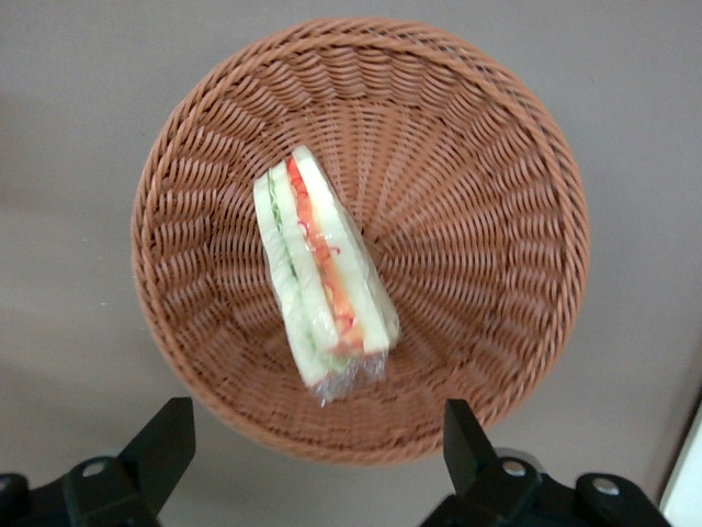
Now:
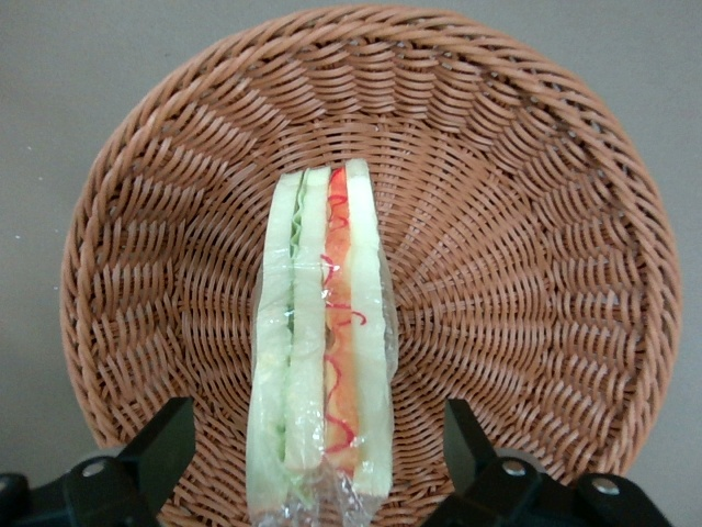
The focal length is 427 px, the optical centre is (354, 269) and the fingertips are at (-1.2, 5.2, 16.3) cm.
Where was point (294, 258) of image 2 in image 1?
[281, 231]
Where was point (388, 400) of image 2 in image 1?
[369, 292]
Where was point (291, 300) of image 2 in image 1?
[288, 257]
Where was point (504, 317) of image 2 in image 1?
[468, 246]
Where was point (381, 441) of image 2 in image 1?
[372, 317]
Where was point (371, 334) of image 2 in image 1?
[346, 257]
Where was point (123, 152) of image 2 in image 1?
[154, 176]
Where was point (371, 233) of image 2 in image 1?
[325, 194]
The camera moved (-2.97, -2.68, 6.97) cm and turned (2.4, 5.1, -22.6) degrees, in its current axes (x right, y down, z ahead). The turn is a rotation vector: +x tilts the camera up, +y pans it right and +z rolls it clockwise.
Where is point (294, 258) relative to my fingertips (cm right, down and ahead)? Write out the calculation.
Match in image 1: (281, 231)
Lens distortion: small
Without the rotation = (281, 231) rotated by (-2.4, -5.1, 22.6) degrees = (260, 215)
Parallax in y = 215 - 258 = -43 px
Pixels from centre = 215 - 269 = -54 px
Depth = (focal length * move down - pixels from centre * move ahead) / parallax = (427 * (-2.68) - (-54) * 6.97) / (-43) = (-1144.36 - (-376.38)) / (-43) = -767.98 / (-43) = 17.9 cm
Right of the camera = (x - centre x) * depth / focal length = (294 - 354) * 17.9 / 427 = -2.5 cm
Down from the camera = (y - centre y) * depth / focal length = (258 - 269) * 17.9 / 427 = -0.5 cm
Offset = (right, down, depth) - fingertips = (-2.5, -0.5, 17.9) - (-1.2, 5.2, 16.3) = (-1.3, -5.7, 1.6) cm
Between the fingers? no
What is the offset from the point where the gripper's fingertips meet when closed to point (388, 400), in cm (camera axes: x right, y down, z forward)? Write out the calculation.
Match in image 1: (369, 292)
Lens distortion: small
Without the rotation = (369, 292) rotated by (-2.4, -5.1, 22.6) degrees = (318, 306)
Parallax in y = 306 - 400 = -94 px
Pixels from centre = 306 - 269 = 37 px
Depth = (focal length * move down - pixels from centre * move ahead) / parallax = (427 * (-2.68) - 37 * 6.97) / (-94) = (-1144.36 - 257.89) / (-94) = -1402.25 / (-94) = 14.9 cm
Right of the camera = (x - centre x) * depth / focal length = (388 - 354) * 14.9 / 427 = 1.2 cm
Down from the camera = (y - centre y) * depth / focal length = (400 - 269) * 14.9 / 427 = 4.6 cm
Offset = (right, down, depth) - fingertips = (1.2, 4.6, 14.9) - (-1.2, 5.2, 16.3) = (2.4, -0.6, -1.4) cm
Between the fingers? maybe
